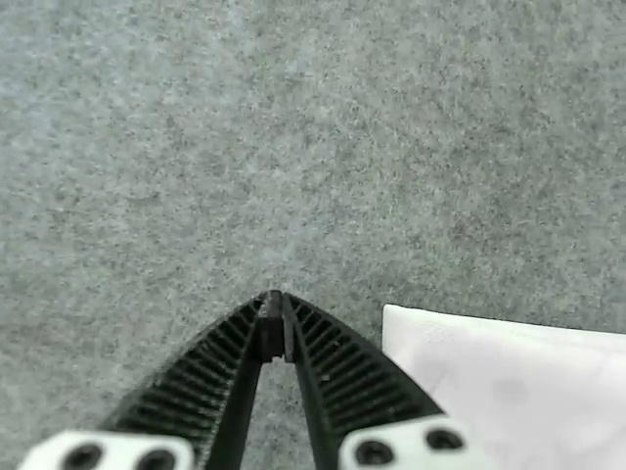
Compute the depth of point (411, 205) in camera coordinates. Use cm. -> 16 cm
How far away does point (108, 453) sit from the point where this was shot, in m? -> 0.07 m
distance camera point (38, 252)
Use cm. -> 15 cm
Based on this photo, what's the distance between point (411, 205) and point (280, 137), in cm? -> 5 cm
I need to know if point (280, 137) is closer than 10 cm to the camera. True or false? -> false
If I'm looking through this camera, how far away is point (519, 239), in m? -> 0.17 m
